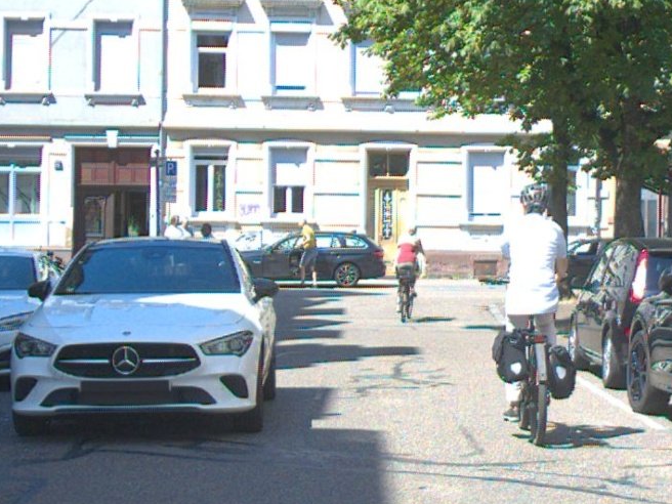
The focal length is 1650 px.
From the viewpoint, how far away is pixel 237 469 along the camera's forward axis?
34.6ft

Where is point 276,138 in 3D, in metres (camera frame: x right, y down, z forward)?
(-1.80, -3.27, 50.55)

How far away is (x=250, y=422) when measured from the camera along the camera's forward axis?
12.5 metres

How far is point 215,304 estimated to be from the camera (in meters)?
12.6

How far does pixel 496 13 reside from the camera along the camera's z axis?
21801mm

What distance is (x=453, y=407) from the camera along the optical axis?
14.8m

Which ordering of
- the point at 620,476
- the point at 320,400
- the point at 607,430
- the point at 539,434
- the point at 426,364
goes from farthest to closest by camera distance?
the point at 426,364
the point at 320,400
the point at 607,430
the point at 539,434
the point at 620,476

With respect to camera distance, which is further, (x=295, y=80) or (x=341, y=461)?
(x=295, y=80)

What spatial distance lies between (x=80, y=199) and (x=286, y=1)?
8.41m

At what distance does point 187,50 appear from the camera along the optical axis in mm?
50546

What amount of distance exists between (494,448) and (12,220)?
134 feet

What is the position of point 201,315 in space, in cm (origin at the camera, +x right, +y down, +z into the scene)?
(-98, 44, 1232)

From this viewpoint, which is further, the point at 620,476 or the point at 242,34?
the point at 242,34

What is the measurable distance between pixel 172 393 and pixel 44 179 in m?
39.8

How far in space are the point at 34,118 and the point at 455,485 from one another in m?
42.3

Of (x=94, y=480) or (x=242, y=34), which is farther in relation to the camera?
(x=242, y=34)

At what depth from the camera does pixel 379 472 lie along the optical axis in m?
10.2

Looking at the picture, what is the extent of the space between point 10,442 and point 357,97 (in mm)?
38915

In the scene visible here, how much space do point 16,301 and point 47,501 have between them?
26.4 feet

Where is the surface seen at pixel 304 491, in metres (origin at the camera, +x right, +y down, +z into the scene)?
(-0.17, 1.31, 9.58)

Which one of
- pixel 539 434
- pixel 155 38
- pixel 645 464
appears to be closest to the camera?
pixel 645 464

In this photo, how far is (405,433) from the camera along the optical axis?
1256 centimetres

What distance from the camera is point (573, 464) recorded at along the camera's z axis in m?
11.0
